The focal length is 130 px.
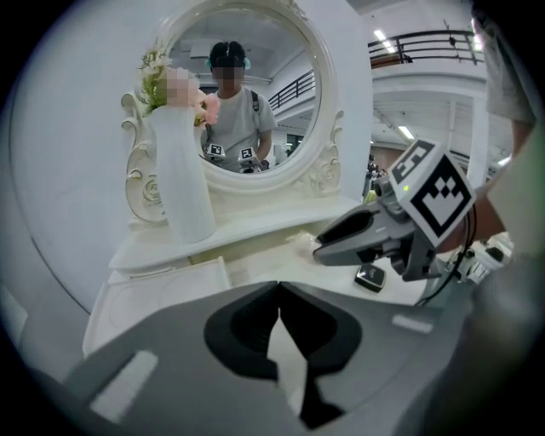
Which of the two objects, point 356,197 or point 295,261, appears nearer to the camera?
point 295,261

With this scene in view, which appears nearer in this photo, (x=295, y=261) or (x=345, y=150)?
(x=295, y=261)

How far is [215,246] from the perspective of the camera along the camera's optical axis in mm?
235

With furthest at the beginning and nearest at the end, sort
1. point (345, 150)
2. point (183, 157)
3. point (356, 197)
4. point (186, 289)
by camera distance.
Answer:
point (356, 197), point (345, 150), point (183, 157), point (186, 289)

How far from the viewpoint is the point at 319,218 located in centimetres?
33.1

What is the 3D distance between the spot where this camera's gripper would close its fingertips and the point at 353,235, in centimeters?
9.7

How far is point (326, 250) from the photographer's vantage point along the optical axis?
0.15 meters

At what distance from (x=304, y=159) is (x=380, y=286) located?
0.38 meters

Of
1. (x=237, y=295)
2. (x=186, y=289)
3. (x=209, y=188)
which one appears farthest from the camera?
(x=209, y=188)

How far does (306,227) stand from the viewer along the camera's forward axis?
1.452ft

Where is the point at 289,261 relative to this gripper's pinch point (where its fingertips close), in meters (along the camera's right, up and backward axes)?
(0.027, -0.056, -0.199)

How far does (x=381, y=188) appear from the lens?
0.424ft

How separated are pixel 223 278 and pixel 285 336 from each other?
0.434 ft

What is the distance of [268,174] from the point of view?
0.34m

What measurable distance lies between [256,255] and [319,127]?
43.2 centimetres

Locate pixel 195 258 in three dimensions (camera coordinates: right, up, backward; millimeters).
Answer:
(-173, -89, -247)

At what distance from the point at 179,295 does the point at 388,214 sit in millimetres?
292

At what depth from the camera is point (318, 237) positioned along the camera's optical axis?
0.20 metres

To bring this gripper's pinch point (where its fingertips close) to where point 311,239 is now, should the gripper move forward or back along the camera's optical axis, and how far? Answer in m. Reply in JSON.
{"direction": "forward", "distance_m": 0.084}

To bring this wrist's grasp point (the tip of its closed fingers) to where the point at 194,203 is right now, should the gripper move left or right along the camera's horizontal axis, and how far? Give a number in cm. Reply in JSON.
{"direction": "left", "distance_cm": 15.2}

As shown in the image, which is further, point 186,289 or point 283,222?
point 283,222

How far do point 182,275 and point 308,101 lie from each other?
165.83 inches

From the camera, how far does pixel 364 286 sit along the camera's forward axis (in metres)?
0.23

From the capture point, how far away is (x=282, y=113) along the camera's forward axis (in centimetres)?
364.8

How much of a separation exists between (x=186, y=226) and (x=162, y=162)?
0.12 metres

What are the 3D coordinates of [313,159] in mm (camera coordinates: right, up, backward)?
(121, 183, -373)

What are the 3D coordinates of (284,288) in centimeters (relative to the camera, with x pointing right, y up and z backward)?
(0.8, -5.8, -9.8)
